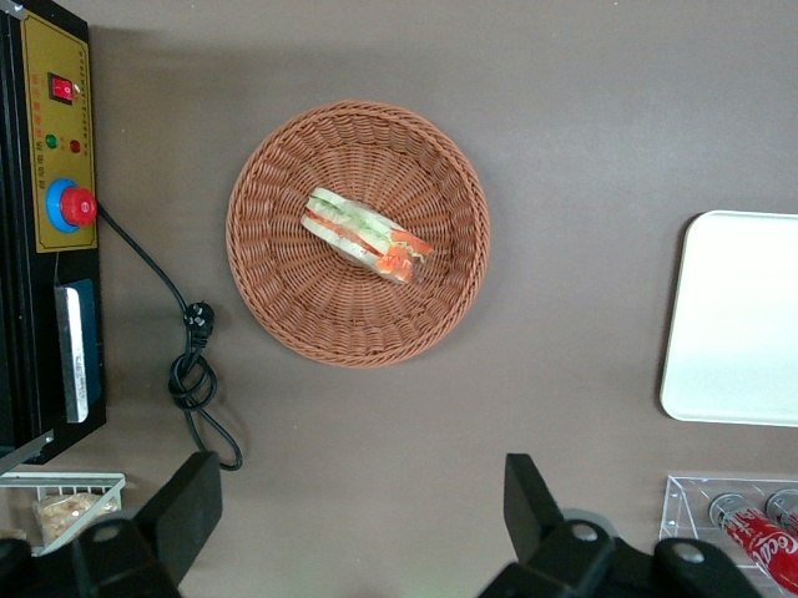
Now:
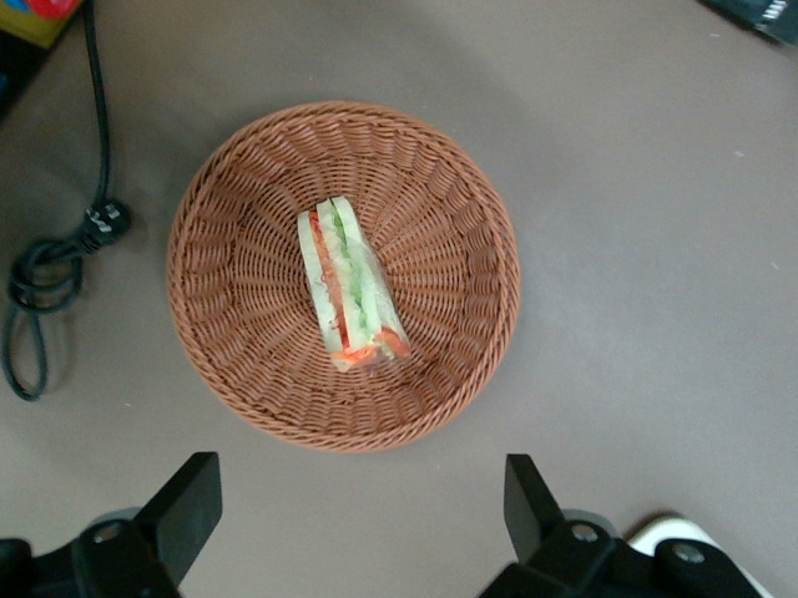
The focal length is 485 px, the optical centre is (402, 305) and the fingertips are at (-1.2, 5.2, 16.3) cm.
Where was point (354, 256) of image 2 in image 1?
[347, 209]
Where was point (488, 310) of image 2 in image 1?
[468, 217]
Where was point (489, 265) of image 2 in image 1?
[455, 183]
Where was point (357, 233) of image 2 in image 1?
[341, 199]
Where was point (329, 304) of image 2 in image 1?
[352, 244]
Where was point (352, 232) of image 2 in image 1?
[336, 200]
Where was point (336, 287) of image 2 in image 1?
[351, 233]
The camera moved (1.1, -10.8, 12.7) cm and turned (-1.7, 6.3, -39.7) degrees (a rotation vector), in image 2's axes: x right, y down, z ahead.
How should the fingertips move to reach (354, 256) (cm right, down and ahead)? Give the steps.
In image 1: (347, 209)
Lens distortion: small
Without the rotation = (347, 209) rotated by (1.7, -6.3, 39.7) degrees = (377, 163)
Disparity in y = 163 - 256 = -93 px
Pixels from centre = 163 - 305 = -142 px
Depth = (focal length * move down - pixels from centre * move ahead) / disparity = (485 * (-10.8) - (-142) * 12.7) / (-93) = (-5238 - (-1803.4)) / (-93) = -3434.6 / (-93) = 36.9 cm
Right of the camera = (x - centre x) * depth / focal length = (354 - 402) * 36.9 / 485 = -3.7 cm
Down from the camera = (y - centre y) * depth / focal length = (256 - 305) * 36.9 / 485 = -3.7 cm
From the fingertips = (right, down, depth) - fingertips = (-3.7, -3.7, 36.9) - (-1.2, 5.2, 16.3) = (-2.5, -8.9, 20.6) cm
If I closed now, would that point be between the fingertips? no
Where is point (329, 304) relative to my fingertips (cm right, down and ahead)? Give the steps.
In image 1: (352, 244)
Lens distortion: small
Without the rotation = (352, 244) rotated by (1.7, -6.3, 39.7) degrees = (358, 193)
Disparity in y = 193 - 304 = -111 px
Pixels from centre = 193 - 305 = -112 px
Depth = (focal length * move down - pixels from centre * move ahead) / disparity = (485 * (-10.8) - (-112) * 12.7) / (-111) = (-5238 - (-1422.4)) / (-111) = -3815.6 / (-111) = 34.4 cm
Right of the camera = (x - centre x) * depth / focal length = (329 - 402) * 34.4 / 485 = -5.2 cm
Down from the camera = (y - centre y) * depth / focal length = (304 - 305) * 34.4 / 485 = -0.1 cm
From the fingertips = (right, down, depth) - fingertips = (-5.2, -0.1, 34.4) - (-1.2, 5.2, 16.3) = (-4.0, -5.3, 18.1) cm
If I closed now, would that point be between the fingertips? no
